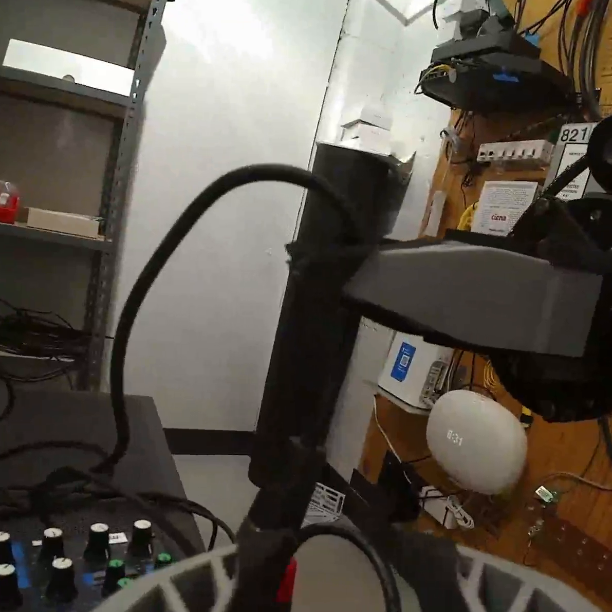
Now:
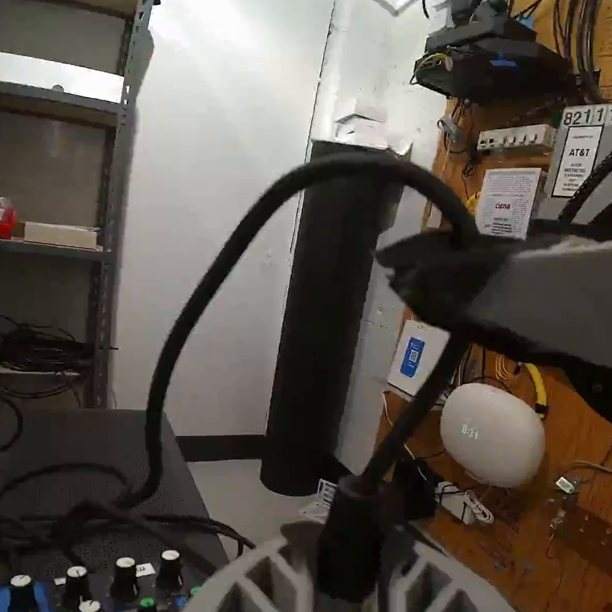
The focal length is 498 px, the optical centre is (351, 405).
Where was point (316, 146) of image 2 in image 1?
[321, 149]
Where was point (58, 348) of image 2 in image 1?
[54, 334]
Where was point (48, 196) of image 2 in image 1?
[53, 183]
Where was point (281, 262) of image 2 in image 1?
[279, 261]
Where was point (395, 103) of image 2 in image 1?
[401, 111]
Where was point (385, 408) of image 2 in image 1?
[374, 411]
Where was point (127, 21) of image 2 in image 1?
[141, 16]
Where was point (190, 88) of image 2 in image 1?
[199, 85]
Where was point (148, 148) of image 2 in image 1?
[155, 142]
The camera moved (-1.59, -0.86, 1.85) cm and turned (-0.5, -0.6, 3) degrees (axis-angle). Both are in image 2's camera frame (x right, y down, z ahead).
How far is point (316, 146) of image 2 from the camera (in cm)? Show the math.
In image 1: (321, 149)
Lens distortion: too large to triangulate
Depth by eye ~ 161.2 cm
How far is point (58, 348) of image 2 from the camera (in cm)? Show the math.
In image 1: (54, 334)
Lens distortion: too large to triangulate
Depth by eye ~ 141.6 cm
